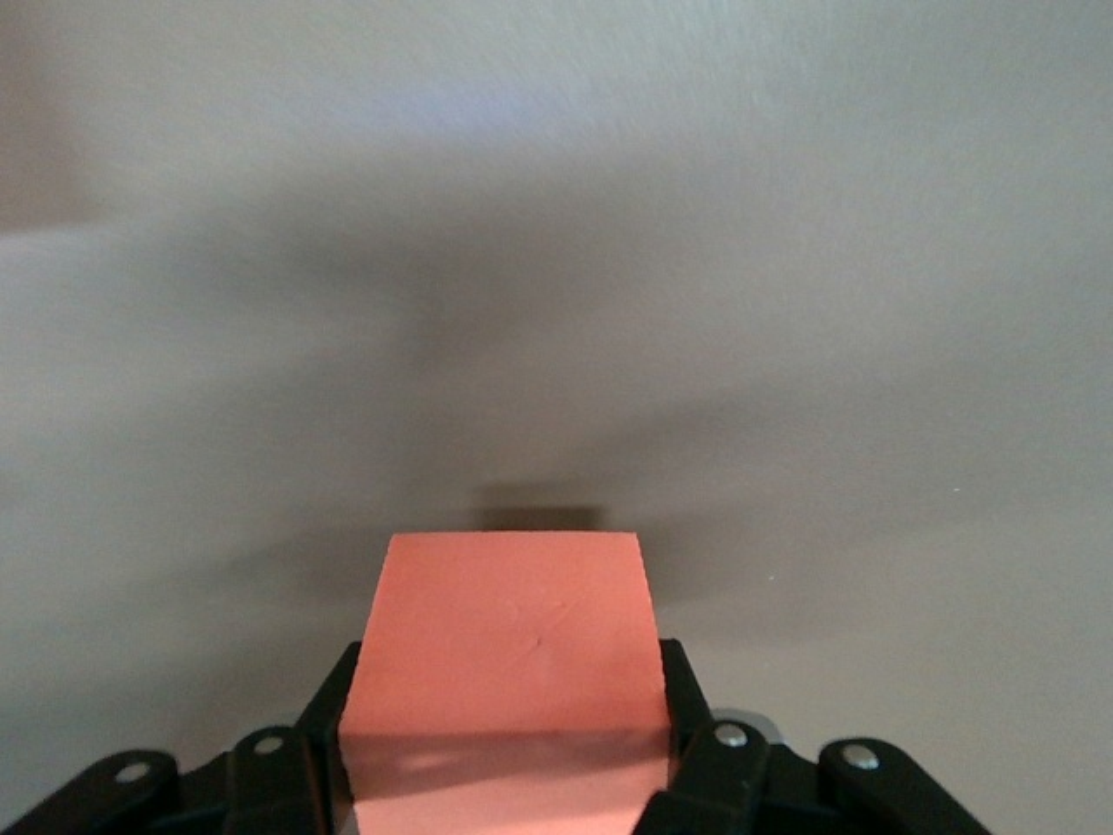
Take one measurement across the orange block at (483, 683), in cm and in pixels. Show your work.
Real span ~ 6.0 cm
Opposite edges: (353, 683), (663, 683)
Span in pixels = 663 - 353 = 310 px
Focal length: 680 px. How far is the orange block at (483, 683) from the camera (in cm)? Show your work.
Depth = focal length * real span / span in pixels = 680 * 6.0 / 310 = 13.2 cm
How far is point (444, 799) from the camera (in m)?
0.125
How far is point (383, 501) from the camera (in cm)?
19.2
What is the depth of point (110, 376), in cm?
17.4
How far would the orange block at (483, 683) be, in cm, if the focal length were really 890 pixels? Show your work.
Depth = focal length * real span / span in pixels = 890 * 6.0 / 310 = 17.2 cm
